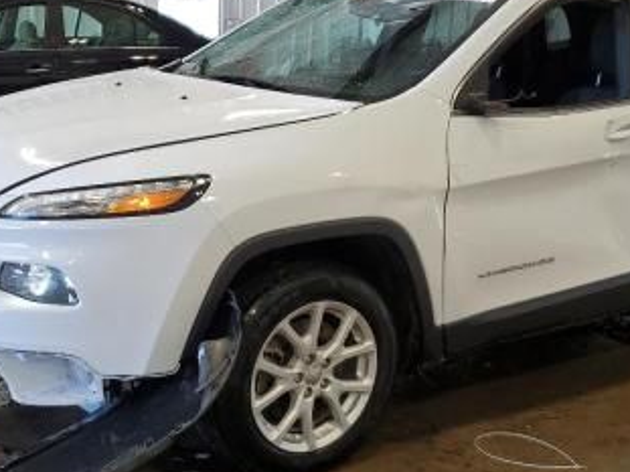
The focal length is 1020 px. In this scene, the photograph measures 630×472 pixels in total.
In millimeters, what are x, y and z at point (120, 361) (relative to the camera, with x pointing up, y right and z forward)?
(-354, -548, 2855)

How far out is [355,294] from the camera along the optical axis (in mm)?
3240

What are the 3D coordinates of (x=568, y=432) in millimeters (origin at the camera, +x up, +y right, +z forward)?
(-740, 952, 3839)

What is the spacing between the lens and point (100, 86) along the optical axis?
12.6 ft

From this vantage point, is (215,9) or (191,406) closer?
(191,406)

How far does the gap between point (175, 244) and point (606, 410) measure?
6.87ft

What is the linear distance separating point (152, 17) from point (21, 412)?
5.53 m

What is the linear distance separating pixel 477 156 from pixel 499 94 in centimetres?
32

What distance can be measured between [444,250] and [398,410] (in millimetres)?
870

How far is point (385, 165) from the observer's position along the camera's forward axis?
3.22m

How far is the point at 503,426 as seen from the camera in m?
3.86

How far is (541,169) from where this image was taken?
11.7 feet

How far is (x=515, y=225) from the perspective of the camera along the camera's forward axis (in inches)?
140

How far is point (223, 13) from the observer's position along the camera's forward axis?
44.7ft

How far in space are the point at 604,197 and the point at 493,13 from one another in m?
0.81

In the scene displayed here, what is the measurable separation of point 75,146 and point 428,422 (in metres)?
1.73

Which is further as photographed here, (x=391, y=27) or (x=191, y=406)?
(x=391, y=27)

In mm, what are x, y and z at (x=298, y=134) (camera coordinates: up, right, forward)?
(308, -50, 3118)

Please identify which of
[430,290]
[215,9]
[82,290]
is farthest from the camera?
[215,9]

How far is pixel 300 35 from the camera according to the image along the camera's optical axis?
161 inches

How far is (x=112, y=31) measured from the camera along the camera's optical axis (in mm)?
8421

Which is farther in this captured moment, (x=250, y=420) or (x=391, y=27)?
(x=391, y=27)

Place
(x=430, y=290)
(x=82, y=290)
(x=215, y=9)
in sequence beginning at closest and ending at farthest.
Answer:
1. (x=82, y=290)
2. (x=430, y=290)
3. (x=215, y=9)
